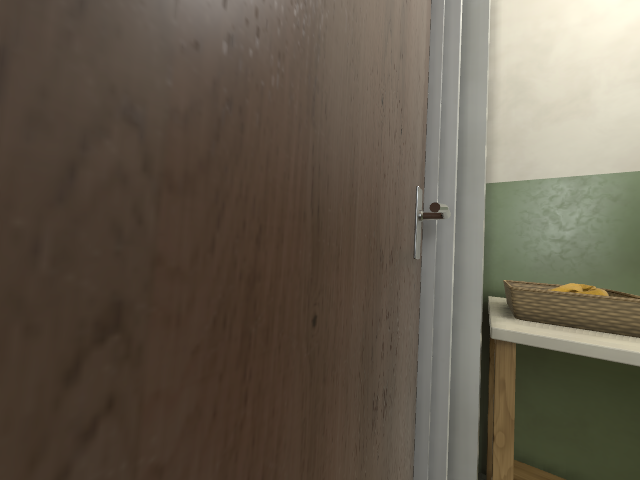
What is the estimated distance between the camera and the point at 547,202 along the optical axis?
1087 mm

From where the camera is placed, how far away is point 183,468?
0.416 feet

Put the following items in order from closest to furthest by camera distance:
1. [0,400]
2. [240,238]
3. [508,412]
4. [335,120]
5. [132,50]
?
[0,400] → [132,50] → [240,238] → [335,120] → [508,412]

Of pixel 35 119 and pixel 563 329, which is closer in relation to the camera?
pixel 35 119

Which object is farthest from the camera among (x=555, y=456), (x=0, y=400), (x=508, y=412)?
(x=555, y=456)

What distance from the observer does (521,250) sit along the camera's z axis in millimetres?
1122

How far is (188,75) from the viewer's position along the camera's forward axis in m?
0.12

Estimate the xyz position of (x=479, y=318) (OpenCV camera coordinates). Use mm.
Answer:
(342, 168, 553)

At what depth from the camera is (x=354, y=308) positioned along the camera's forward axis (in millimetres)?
291

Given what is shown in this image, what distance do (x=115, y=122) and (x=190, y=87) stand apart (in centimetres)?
4.1

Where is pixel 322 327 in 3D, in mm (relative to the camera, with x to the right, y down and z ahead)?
(2, 79, 234)

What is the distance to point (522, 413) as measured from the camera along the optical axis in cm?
108.1

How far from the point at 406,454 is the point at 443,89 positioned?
0.79 m

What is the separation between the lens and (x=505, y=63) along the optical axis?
1.20m

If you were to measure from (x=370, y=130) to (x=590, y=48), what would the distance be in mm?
1422

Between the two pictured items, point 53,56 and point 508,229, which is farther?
point 508,229

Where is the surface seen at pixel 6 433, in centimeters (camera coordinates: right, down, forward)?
(-9.6, 5.9, 7.9)

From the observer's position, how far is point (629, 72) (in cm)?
98.5

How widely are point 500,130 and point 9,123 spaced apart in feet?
5.01

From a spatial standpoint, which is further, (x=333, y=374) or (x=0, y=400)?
(x=333, y=374)

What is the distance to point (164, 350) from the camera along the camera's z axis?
11.8cm

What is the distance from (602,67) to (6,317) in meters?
1.70

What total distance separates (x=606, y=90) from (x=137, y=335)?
163.3 cm
